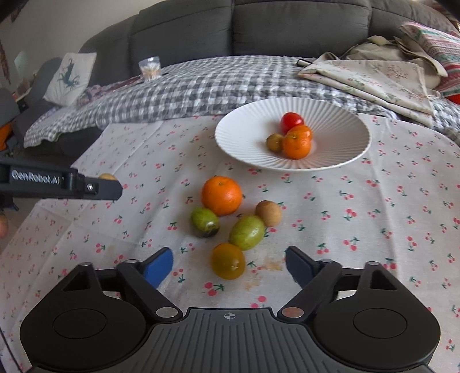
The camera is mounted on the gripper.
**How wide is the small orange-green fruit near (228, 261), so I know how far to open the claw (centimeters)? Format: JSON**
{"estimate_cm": 2.9}

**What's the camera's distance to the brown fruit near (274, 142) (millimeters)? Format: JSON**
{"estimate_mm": 278}

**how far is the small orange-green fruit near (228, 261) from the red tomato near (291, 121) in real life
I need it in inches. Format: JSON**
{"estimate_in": 9.1}

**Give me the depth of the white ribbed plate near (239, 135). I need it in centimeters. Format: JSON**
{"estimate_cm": 30.6}

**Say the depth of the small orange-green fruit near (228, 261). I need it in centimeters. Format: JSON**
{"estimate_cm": 16.9}

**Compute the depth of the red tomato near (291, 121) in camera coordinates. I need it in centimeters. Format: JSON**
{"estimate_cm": 29.9}

